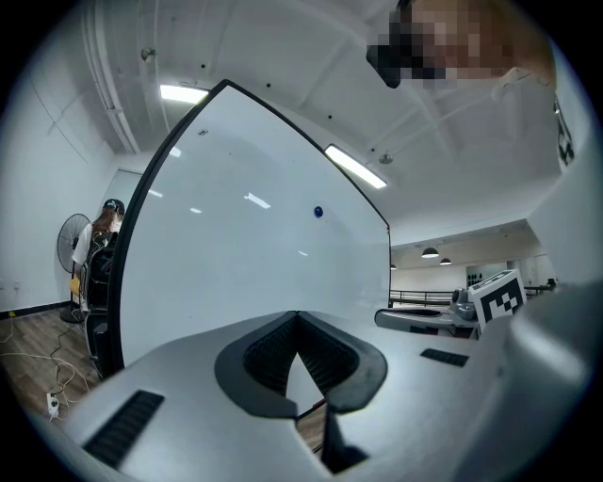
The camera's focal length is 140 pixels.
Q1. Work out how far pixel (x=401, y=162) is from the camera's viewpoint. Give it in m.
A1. 2.08 metres

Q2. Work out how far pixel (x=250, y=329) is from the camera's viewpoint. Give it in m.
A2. 0.07 metres

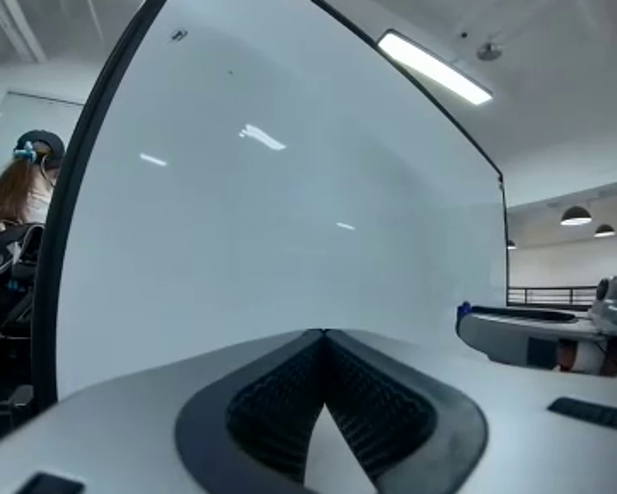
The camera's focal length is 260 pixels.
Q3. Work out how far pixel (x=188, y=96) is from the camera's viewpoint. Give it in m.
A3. 0.21 metres

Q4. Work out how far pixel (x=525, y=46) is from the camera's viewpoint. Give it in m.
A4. 1.47 metres

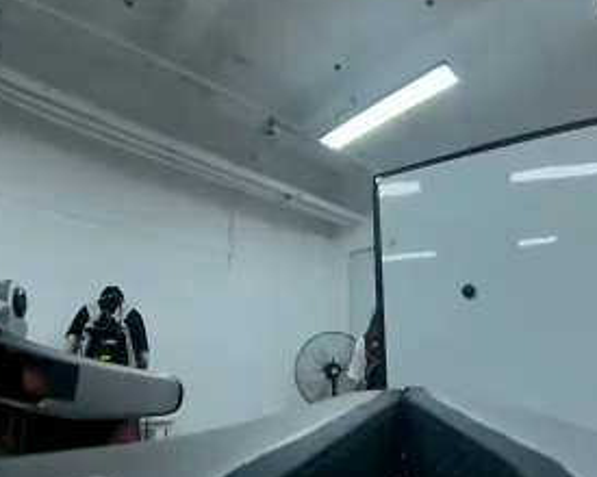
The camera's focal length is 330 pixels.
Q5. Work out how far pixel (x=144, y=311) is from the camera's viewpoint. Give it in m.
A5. 2.68 metres

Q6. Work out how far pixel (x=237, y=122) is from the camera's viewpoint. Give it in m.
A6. 3.03 metres

